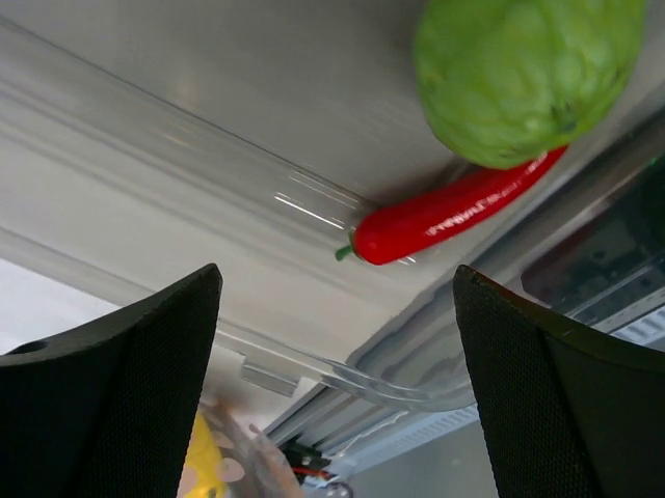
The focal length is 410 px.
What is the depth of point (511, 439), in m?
0.103
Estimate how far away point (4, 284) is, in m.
0.392
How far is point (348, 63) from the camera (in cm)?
20.2
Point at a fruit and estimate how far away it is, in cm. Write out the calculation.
Position in the image: (521, 77)
Edges: (419, 84), (624, 84)
Size in pixels = 624 - 419 = 205 px
Real size ≈ 6.7 cm
Distance from the camera = focal length · real size / size in pixels = 410 · 6.7 / 205 = 13.4 cm
